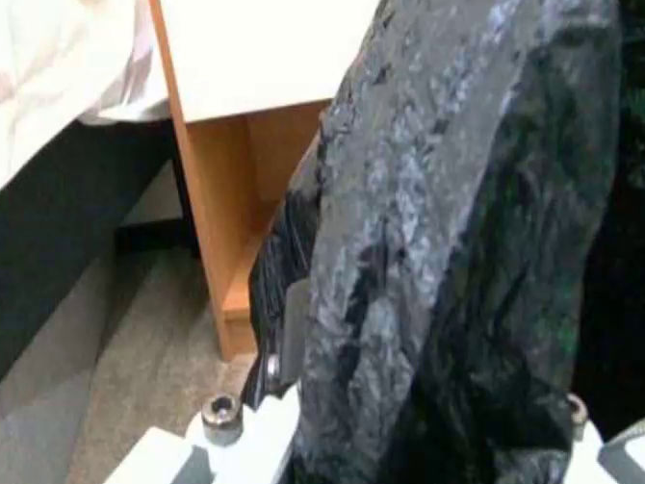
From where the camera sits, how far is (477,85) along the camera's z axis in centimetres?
6.2

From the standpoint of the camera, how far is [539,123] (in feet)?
0.194

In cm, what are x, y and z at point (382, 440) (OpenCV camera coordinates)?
(0.9, 2.1, 6.7)

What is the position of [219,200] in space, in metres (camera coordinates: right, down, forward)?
(-0.145, -0.044, 0.668)

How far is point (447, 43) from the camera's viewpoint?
6.9 cm

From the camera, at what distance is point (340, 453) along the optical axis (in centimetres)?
7.2

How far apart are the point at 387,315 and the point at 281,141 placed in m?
0.842

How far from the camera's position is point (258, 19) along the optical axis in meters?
0.515

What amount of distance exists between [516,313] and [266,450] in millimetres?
45

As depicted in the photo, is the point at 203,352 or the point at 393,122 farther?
the point at 203,352

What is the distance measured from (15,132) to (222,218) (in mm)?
350

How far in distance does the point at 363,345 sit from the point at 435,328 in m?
0.012

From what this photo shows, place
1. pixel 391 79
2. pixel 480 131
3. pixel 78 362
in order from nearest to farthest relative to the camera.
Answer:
pixel 480 131, pixel 391 79, pixel 78 362

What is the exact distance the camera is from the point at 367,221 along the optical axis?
7.0cm

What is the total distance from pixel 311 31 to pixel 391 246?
48.1 centimetres

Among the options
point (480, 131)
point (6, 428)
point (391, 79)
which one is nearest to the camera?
point (480, 131)

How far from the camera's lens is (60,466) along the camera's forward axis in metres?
0.532

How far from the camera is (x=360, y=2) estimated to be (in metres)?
0.503

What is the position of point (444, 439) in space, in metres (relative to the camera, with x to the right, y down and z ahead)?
(0.018, 0.022, 0.068)

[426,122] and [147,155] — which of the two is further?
[147,155]

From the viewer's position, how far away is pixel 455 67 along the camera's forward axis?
0.065 m

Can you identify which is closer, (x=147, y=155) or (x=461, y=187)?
(x=461, y=187)

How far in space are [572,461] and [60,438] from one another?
60.2cm
